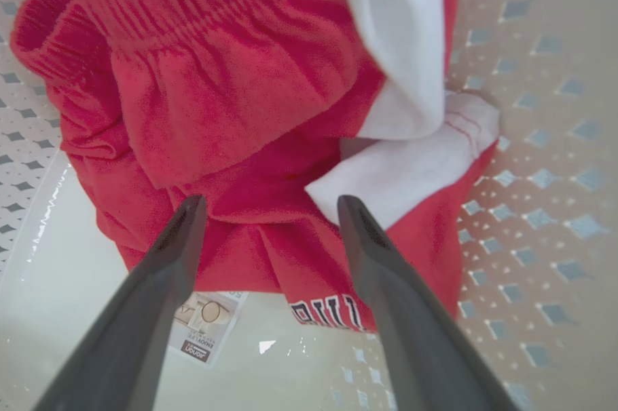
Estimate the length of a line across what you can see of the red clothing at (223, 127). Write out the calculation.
Physical size ≈ 17.4 cm
Edges: (61, 127), (499, 127)
Size in pixels = 499 - 61 = 438 px
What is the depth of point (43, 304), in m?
0.191
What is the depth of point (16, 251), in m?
0.181
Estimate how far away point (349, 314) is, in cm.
12.4
